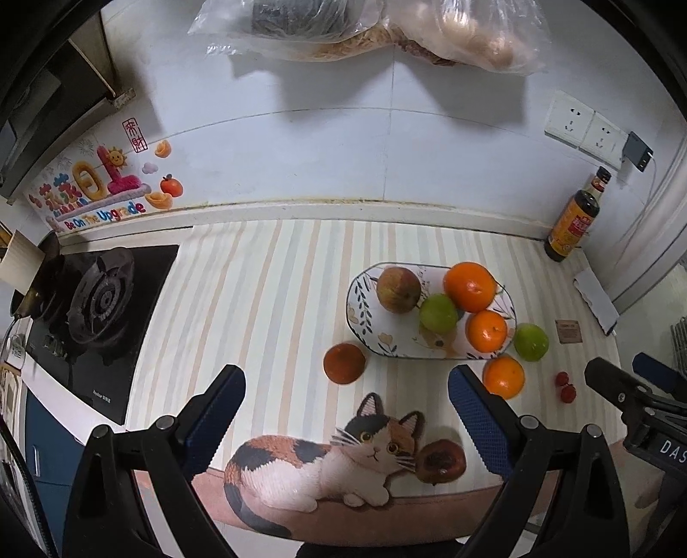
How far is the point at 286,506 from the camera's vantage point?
253 mm

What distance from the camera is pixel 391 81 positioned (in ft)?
0.870

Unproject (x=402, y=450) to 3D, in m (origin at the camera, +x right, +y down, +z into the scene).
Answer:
(0.074, 0.207, 0.293)

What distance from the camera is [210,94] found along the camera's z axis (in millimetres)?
273

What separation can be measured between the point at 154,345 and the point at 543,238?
82.6 cm

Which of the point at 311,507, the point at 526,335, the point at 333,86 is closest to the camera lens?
the point at 311,507

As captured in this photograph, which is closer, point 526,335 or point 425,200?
point 526,335

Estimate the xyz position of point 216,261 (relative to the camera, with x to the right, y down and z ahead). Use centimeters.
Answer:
(-24.7, -5.9, 45.9)

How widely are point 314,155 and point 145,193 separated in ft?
1.335

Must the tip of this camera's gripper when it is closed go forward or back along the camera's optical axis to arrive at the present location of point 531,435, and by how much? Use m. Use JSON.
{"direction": "back", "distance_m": 0.073}

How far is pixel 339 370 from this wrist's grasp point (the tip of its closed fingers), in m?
0.190

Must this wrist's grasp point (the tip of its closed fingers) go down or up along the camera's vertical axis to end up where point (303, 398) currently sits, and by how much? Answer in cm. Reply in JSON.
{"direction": "down", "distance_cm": 11.0}

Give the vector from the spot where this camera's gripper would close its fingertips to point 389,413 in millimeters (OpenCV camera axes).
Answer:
(59, 128, 189)

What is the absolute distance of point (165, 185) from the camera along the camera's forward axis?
1.398ft

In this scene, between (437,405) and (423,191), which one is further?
(423,191)

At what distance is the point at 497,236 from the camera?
473mm

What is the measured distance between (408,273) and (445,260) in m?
0.133

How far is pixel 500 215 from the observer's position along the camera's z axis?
451mm

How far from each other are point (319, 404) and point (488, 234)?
0.452 metres

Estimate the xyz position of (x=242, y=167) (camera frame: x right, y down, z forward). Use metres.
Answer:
(-0.184, -0.223, 0.407)

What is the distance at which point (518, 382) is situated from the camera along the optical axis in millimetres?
284

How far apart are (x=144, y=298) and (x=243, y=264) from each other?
0.763ft

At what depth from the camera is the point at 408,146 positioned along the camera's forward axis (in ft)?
1.173

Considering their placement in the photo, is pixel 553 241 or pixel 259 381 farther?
pixel 553 241

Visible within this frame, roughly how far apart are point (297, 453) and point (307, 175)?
0.436 metres

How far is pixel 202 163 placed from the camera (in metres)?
0.391

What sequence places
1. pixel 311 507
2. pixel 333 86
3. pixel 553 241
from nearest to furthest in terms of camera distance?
pixel 311 507
pixel 333 86
pixel 553 241
